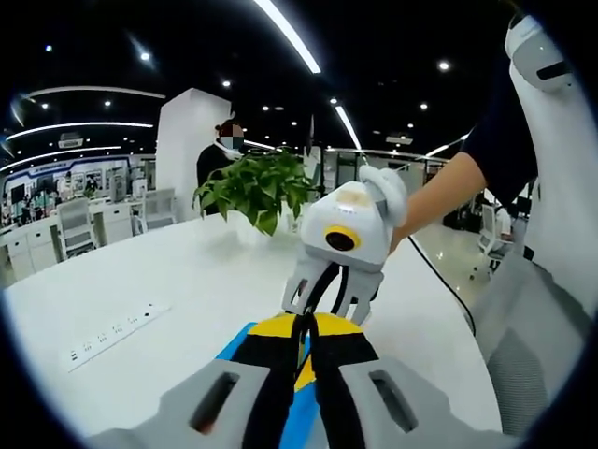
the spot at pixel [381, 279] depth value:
6.5 inches.
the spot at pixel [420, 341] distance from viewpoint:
9.4 inches.
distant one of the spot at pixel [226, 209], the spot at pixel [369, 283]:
The spot at pixel [226, 209].
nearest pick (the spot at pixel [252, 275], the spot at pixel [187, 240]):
The spot at pixel [252, 275].
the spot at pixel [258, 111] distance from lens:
159.1 inches.
